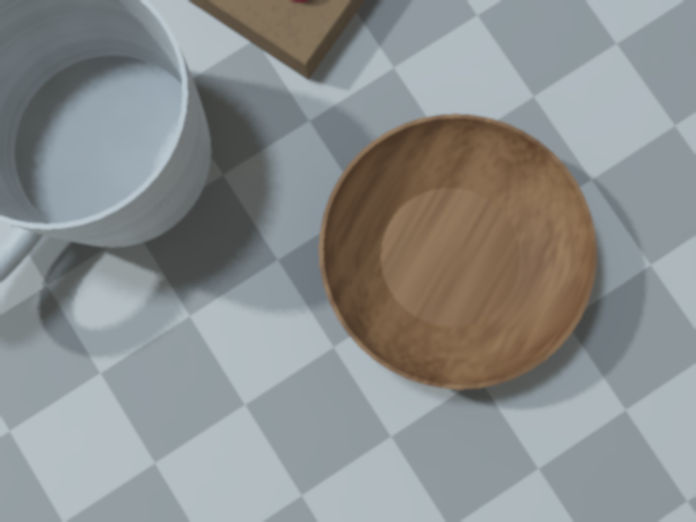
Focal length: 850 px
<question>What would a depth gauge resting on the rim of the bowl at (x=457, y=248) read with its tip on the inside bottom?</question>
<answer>2 cm</answer>
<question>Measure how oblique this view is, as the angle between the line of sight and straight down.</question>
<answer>7 degrees</answer>
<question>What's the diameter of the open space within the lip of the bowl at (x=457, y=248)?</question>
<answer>9 cm</answer>
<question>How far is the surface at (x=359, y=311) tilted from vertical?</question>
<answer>45 degrees</answer>
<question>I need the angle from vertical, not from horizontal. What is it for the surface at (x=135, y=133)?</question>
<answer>90 degrees</answer>
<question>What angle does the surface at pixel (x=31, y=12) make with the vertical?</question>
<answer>3 degrees</answer>
